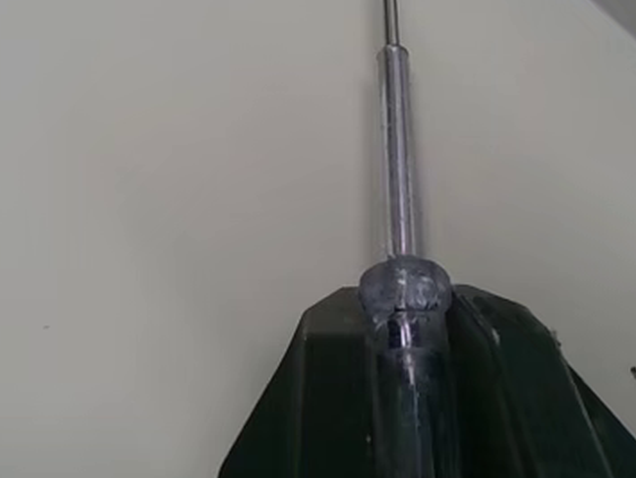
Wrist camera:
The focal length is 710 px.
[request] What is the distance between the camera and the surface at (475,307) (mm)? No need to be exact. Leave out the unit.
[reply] 86
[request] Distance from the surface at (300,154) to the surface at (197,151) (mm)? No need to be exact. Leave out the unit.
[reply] 16
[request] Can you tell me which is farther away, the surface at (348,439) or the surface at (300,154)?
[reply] surface at (300,154)
